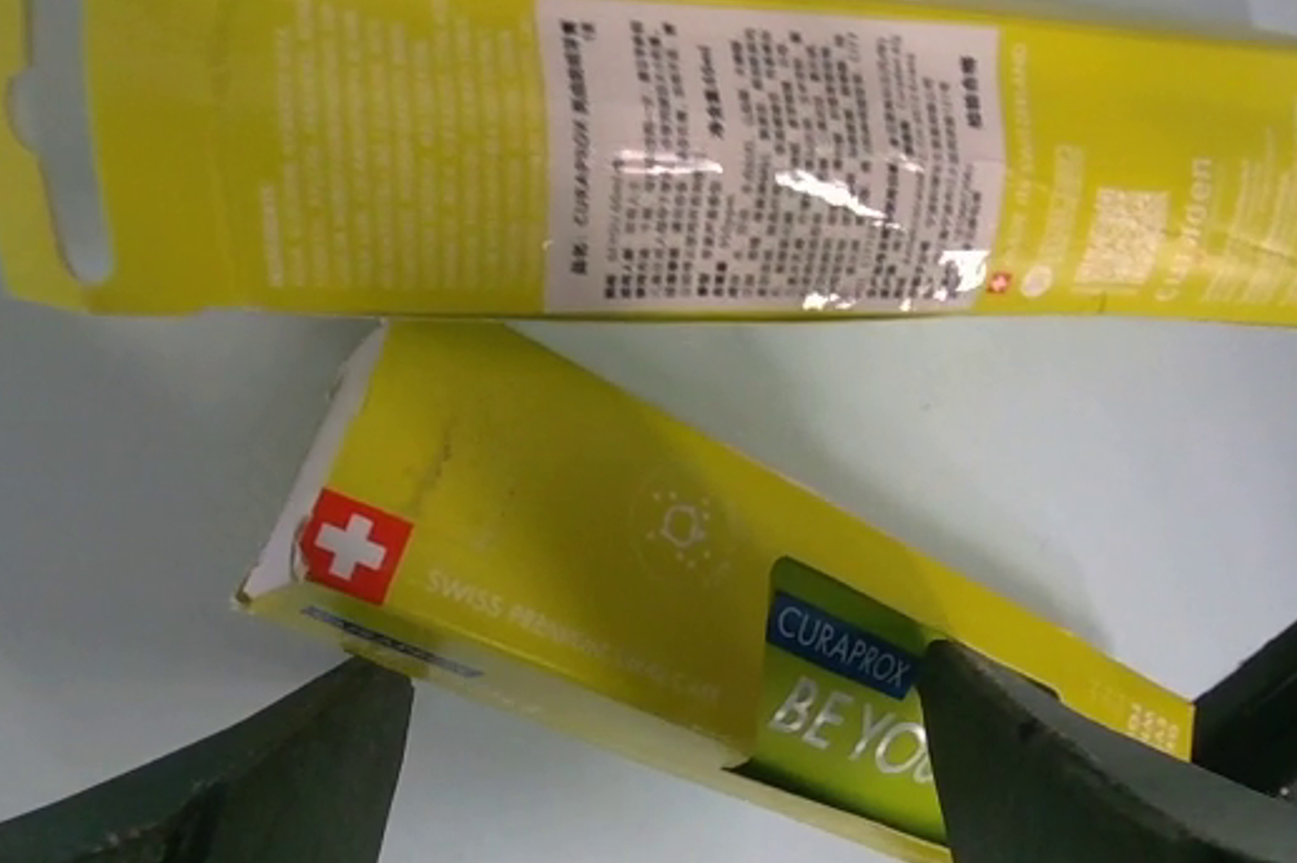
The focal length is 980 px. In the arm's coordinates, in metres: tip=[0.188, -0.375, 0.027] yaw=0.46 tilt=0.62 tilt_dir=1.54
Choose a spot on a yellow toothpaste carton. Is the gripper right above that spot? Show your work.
Yellow toothpaste carton: pixel (505, 530)
Where the gripper would land: (661, 665)
Offset right in the picture ≈ -0.025 m
Offset up in the picture ≈ 0.031 m
Picture right, in the arm's axes = (cos(yaw), sin(yaw)) = (cos(0.46), sin(0.46)) = (0.896, 0.444)
Picture up, in the arm's axes = (-sin(yaw), cos(yaw)) = (-0.444, 0.896)
Move = offset right × picture right + offset up × picture up = -0.025 × (0.896, 0.444) + 0.031 × (-0.444, 0.896) = (-0.036, 0.017) m
Goal = tip + move = (0.188, -0.375) + (-0.036, 0.017) = (0.152, -0.358) m
Distance to move = √((-0.036)² + 0.017²) = 0.040 m
Lined up (within 0.02 m)? 0.040 ≥ 0.02, so no
